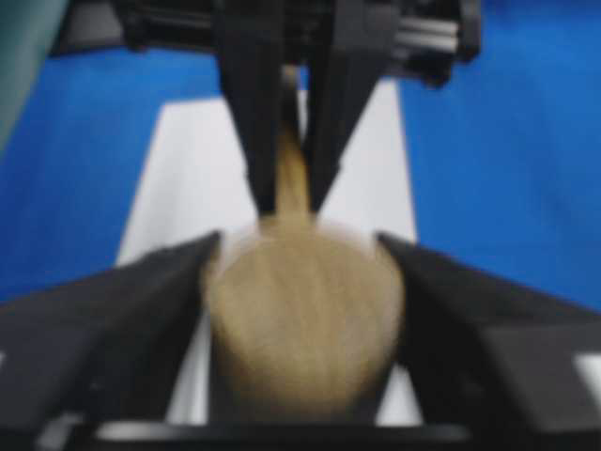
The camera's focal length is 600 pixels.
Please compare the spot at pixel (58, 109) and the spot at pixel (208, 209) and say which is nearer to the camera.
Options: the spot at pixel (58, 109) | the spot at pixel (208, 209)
the spot at pixel (208, 209)
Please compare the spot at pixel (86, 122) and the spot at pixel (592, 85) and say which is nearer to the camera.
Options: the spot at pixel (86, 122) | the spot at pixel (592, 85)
the spot at pixel (592, 85)
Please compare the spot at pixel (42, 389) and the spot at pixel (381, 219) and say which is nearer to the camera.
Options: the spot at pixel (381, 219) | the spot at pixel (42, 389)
the spot at pixel (42, 389)
